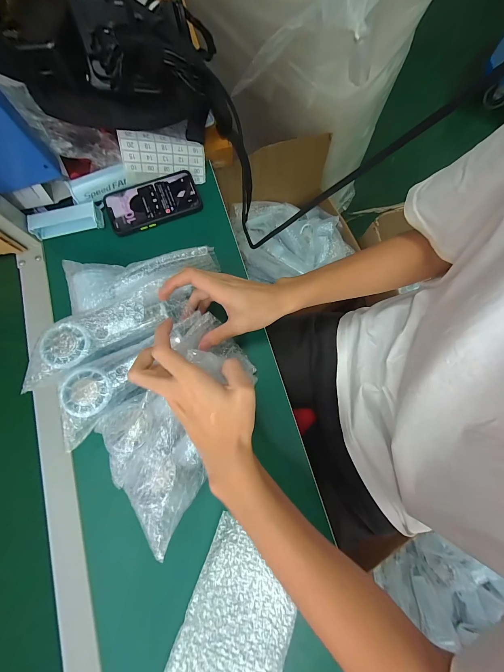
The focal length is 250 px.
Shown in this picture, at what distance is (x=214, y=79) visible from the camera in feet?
1.22

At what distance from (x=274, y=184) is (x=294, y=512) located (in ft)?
2.99

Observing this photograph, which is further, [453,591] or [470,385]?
[453,591]

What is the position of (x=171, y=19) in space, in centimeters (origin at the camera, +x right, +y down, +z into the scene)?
(-11.3, -44.6, 35.4)

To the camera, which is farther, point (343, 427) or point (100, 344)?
point (343, 427)

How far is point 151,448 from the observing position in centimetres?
27.3

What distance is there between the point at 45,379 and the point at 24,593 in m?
2.28

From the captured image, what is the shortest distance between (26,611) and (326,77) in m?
2.79

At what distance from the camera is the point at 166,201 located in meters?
0.41

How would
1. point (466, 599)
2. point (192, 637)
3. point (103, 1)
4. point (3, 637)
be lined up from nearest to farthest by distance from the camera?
1. point (192, 637)
2. point (103, 1)
3. point (466, 599)
4. point (3, 637)

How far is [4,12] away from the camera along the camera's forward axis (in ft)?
1.07

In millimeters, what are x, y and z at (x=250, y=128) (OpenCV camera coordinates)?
(-5, -693, 837)

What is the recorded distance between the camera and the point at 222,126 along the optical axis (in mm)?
428

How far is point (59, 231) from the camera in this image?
39.7cm

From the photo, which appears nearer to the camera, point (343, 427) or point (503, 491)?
point (503, 491)

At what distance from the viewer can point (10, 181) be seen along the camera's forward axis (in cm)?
33.7

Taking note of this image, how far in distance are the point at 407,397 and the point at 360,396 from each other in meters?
0.07

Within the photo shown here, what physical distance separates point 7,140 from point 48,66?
4.91 inches

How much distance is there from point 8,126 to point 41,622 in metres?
2.35

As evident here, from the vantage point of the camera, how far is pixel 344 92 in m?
0.64

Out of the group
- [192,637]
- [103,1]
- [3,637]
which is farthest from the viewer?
[3,637]

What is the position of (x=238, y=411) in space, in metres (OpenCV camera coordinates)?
(-0.013, 0.072, 0.240)

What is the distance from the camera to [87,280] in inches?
12.53
